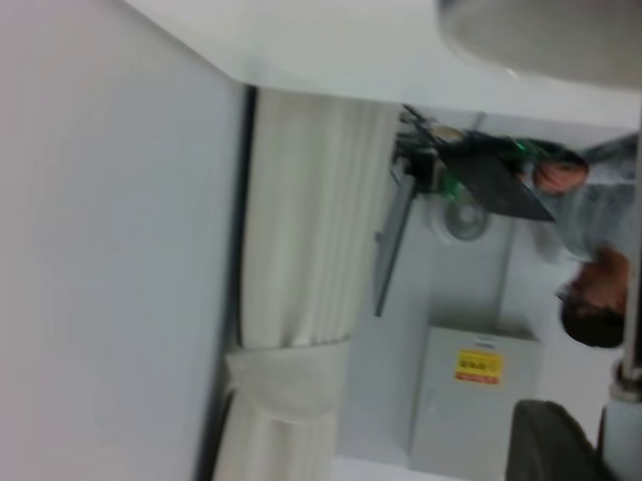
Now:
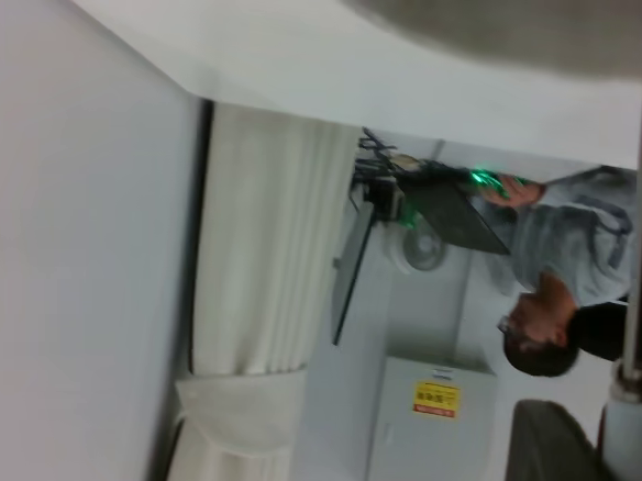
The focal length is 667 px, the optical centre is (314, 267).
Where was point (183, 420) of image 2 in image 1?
[233, 390]
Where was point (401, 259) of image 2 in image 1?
[443, 230]
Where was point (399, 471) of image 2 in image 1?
[443, 439]
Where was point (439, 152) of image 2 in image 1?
[480, 123]
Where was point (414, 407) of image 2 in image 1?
[457, 375]
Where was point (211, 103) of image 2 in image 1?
[255, 88]
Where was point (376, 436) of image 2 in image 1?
[419, 404]
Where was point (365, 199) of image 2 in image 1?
[406, 172]
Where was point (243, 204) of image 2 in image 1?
[287, 184]
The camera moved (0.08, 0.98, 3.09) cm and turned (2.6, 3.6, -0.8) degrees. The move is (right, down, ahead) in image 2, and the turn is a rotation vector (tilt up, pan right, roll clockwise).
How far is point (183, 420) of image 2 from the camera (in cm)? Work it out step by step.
In image 1: (233, 390)
Lens distortion: small
Without the rotation = (233, 390) rotated by (-2.6, -3.6, 0.8) degrees = (187, 421)
Parallax in x = 187 − 183 = 4 px, too small to triangulate
Depth by eye ≈ 91.6 cm
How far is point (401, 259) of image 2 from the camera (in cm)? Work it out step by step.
In image 1: (443, 230)
Lens distortion: small
Without the rotation = (443, 230) rotated by (-2.6, -3.6, 0.8) degrees = (400, 262)
Parallax in y = 262 − 259 = 3 px, too small to triangulate
Depth by eye ≈ 330.4 cm
